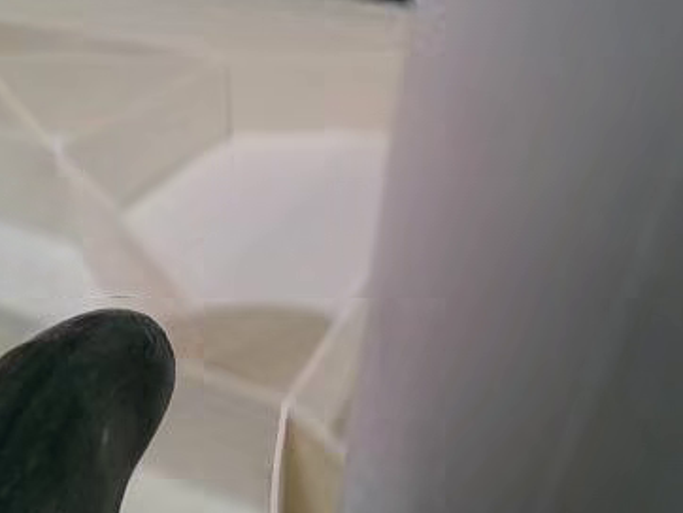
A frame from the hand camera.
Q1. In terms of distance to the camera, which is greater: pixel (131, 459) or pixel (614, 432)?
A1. pixel (131, 459)

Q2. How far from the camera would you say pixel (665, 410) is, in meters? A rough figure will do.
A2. 0.04 meters

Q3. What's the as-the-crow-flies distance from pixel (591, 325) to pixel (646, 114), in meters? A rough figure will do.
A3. 0.01 meters

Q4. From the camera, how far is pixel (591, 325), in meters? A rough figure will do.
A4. 0.04 meters

